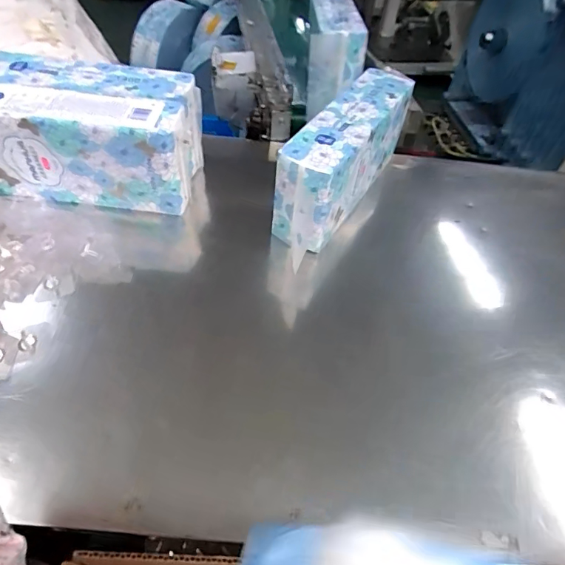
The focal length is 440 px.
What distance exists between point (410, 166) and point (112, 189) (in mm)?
585

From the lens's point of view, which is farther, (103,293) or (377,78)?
(377,78)

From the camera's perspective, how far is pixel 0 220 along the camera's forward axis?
682mm

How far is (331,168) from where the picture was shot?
0.59 m

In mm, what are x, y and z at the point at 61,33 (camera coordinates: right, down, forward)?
(-896, -1010, 1788)

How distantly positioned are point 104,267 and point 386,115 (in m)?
0.50

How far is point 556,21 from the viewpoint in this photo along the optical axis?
1.39 m

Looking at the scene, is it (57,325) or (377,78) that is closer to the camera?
(57,325)

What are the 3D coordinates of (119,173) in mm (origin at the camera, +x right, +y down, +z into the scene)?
(-250, -167, 676)

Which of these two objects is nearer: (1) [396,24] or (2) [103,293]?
(2) [103,293]

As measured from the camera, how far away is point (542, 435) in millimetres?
547

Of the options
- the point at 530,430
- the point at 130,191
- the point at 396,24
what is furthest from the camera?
the point at 396,24

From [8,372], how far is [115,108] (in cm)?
38.8

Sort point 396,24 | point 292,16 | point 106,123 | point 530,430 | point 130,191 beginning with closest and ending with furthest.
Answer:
1. point 530,430
2. point 106,123
3. point 130,191
4. point 292,16
5. point 396,24

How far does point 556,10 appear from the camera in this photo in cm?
136.1

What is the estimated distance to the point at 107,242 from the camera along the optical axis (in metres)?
0.69

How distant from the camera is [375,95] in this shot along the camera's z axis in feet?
2.39

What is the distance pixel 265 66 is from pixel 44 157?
23.18 inches

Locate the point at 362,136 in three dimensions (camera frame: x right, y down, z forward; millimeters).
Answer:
(118, -215, 650)

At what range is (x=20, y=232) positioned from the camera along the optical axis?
0.68 metres

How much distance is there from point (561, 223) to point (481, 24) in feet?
4.38

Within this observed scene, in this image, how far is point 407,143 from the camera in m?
0.98

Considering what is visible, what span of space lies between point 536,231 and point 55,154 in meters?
0.84
